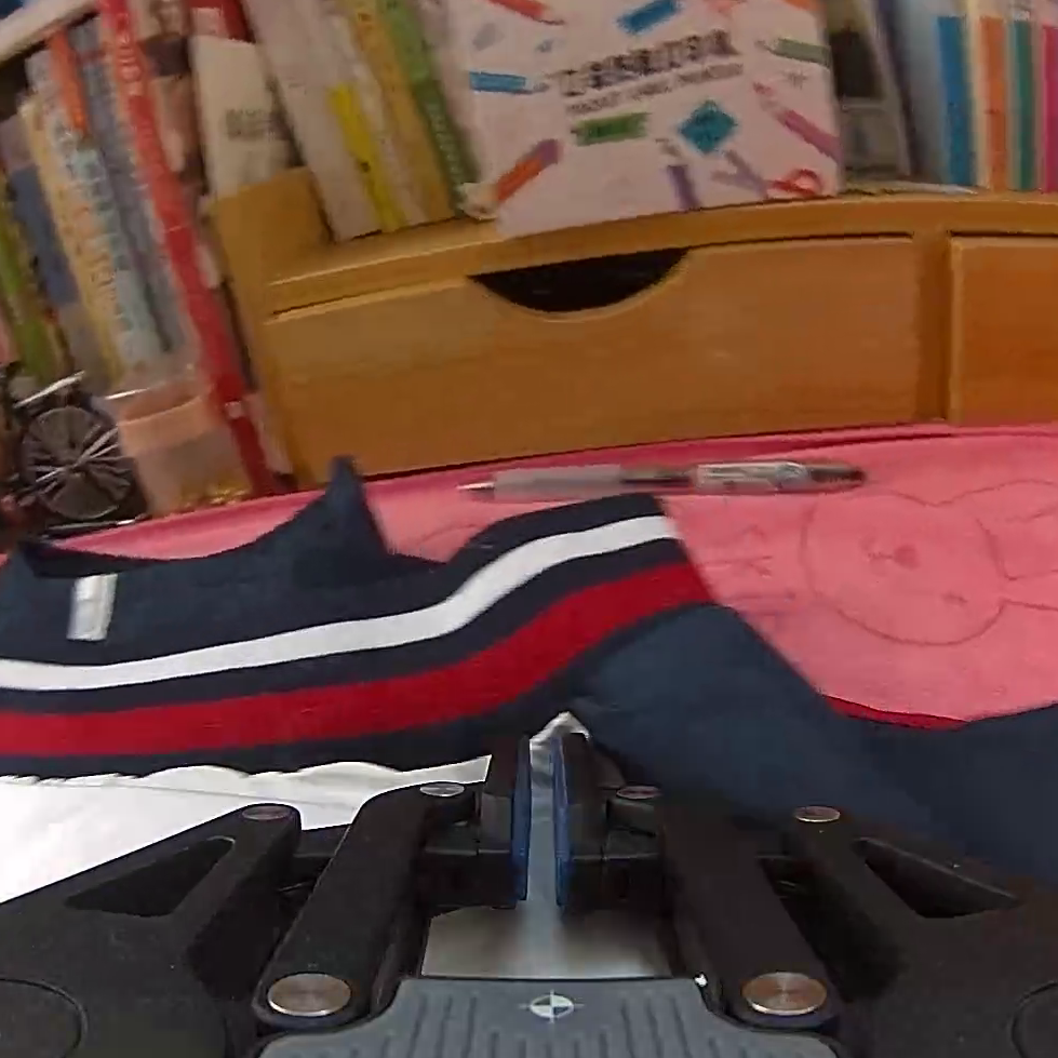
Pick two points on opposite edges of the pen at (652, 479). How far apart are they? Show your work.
Real size ≈ 14.1 cm
Edges: (461, 485), (863, 474)
Size in the image = sqrt((863 - 461)^2 + (485 - 474)^2) = 402 px
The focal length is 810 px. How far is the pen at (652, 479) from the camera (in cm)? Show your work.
Depth = focal length * real size / size in the image = 810 * 14.1 / 402 = 28.4 cm
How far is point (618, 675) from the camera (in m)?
0.15
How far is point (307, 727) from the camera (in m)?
0.17
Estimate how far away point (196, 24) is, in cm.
24.3
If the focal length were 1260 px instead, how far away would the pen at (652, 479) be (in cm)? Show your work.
Depth = focal length * real size / size in the image = 1260 * 14.1 / 402 = 44.2 cm
